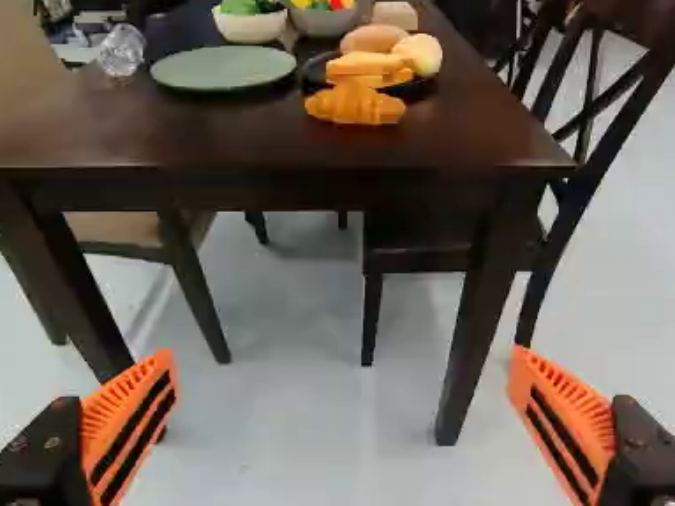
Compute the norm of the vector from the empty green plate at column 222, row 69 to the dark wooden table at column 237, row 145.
29.5 centimetres
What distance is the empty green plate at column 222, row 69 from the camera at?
75.2 centimetres
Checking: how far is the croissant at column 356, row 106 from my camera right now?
56.9 centimetres
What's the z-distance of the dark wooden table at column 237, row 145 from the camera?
53.7 centimetres
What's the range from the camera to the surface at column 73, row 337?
70.1 centimetres
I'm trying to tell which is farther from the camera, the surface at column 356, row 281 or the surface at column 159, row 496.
The surface at column 356, row 281
